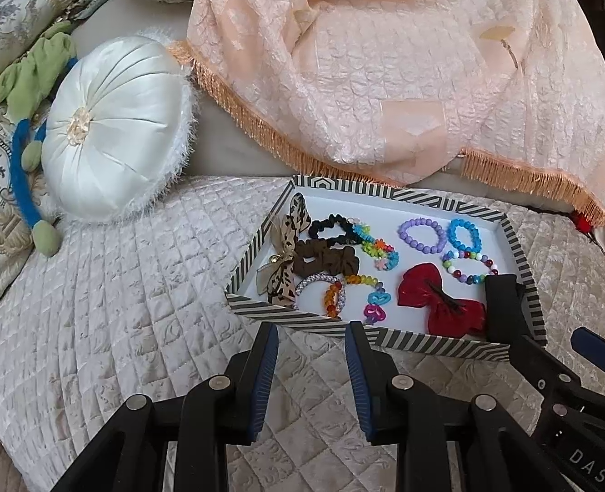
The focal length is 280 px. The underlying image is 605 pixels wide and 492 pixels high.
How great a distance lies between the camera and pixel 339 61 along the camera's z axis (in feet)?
1.253

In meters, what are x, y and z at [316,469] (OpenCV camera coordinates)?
(0.009, 0.171, 0.164)

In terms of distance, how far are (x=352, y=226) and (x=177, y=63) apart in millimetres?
405

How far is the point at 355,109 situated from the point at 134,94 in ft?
1.180

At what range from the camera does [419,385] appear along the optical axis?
0.235 ft

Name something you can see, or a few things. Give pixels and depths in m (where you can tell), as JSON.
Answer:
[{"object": "black scrunchie", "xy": [331, 229]}, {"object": "brown scrunchie", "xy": [326, 258], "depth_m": 0.303}, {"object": "amber bead strand", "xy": [337, 294]}, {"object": "leopard-print bow", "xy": [288, 248], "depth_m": 0.318}, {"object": "round white satin cushion", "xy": [116, 129], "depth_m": 0.350}]

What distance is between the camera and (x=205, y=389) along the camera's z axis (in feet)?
0.236

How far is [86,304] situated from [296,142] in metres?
0.404

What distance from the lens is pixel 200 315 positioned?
281 millimetres

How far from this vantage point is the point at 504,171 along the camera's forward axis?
0.376m

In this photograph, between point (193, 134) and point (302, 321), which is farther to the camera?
point (193, 134)

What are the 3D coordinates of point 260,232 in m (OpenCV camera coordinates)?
(-0.049, -0.016, 0.322)

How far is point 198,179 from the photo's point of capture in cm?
53.4

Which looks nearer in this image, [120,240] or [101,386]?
[101,386]

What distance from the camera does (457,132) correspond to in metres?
0.354

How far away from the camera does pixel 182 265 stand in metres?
0.340

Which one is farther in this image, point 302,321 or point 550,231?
point 550,231

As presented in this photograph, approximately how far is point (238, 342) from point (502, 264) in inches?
13.62
